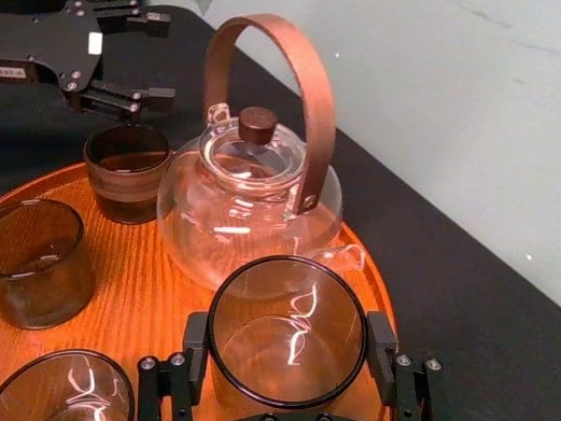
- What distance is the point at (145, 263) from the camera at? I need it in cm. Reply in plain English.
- The point at (145, 263) appears at a camera distance of 33.2 centimeters.
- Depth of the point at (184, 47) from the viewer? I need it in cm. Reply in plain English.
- From the lens, the point at (184, 47) is about 64.2 centimeters away.
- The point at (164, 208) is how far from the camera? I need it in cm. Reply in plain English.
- The distance from the camera to the point at (164, 208) comes out to 31.1 centimeters.
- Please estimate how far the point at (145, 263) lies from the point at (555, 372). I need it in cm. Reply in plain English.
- As the crow flies, the point at (145, 263) to the point at (555, 372) is 31.4 centimeters.
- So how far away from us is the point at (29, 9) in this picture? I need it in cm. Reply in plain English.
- The point at (29, 9) appears at a camera distance of 81.5 centimeters.
